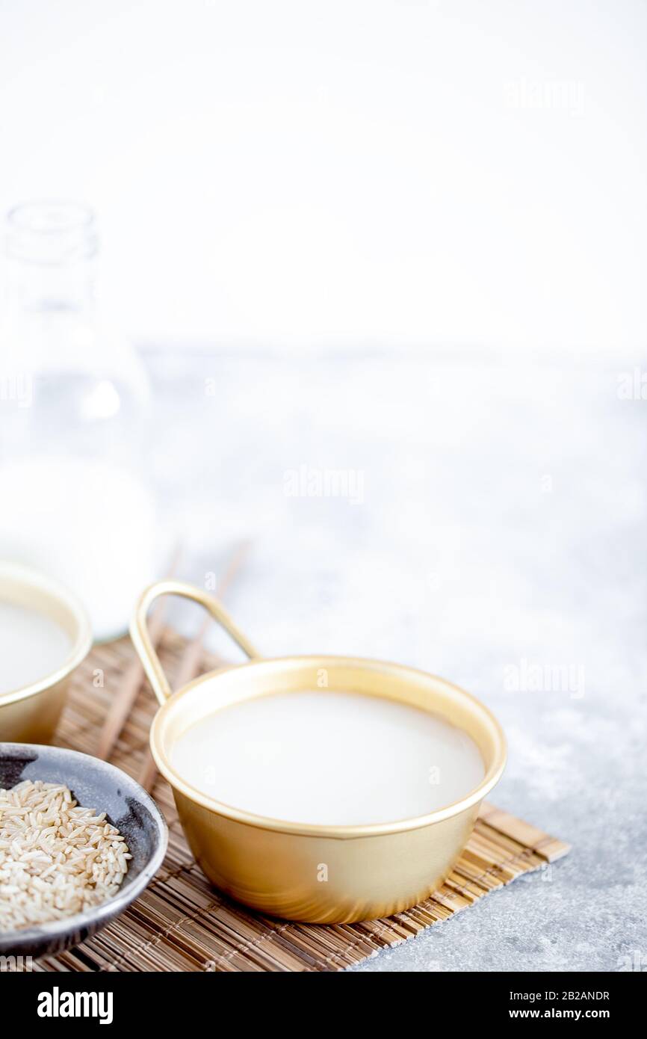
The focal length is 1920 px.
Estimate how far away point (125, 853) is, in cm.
64.6
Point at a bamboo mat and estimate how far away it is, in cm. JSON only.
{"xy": [226, 924], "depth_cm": 66.6}
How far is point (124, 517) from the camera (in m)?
0.85
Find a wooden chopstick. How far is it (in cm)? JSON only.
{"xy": [194, 655], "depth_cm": 84.1}
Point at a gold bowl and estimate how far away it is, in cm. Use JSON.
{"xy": [305, 848], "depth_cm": 63.1}
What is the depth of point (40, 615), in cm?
78.2
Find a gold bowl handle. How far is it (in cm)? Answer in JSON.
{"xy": [146, 637], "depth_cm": 72.6}
